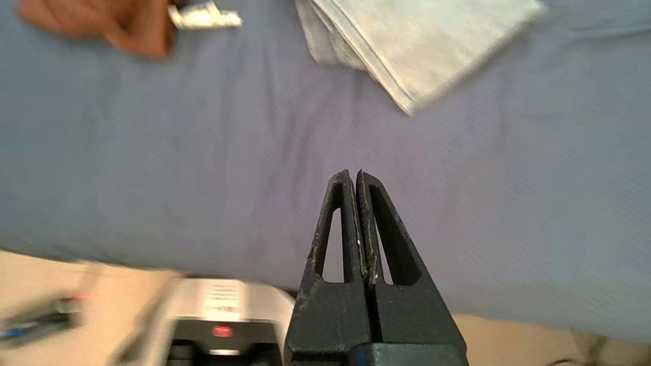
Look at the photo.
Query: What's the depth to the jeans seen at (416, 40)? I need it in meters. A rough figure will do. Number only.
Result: 0.35
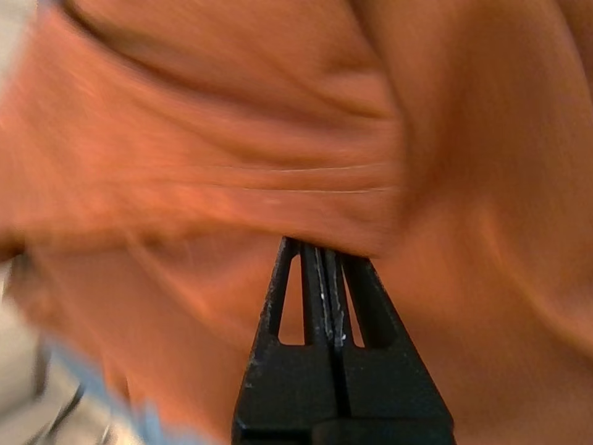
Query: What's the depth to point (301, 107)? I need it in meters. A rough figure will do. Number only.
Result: 0.13
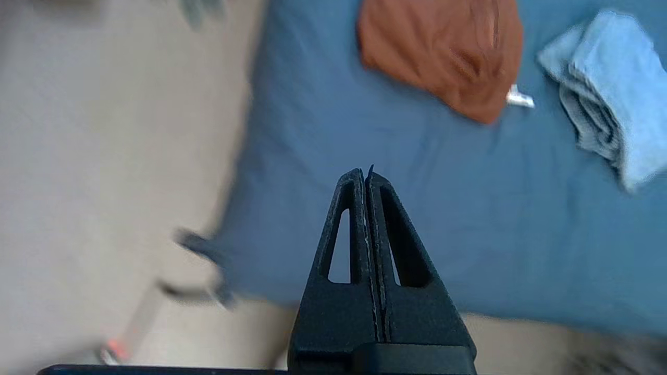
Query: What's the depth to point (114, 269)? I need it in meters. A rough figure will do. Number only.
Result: 1.03
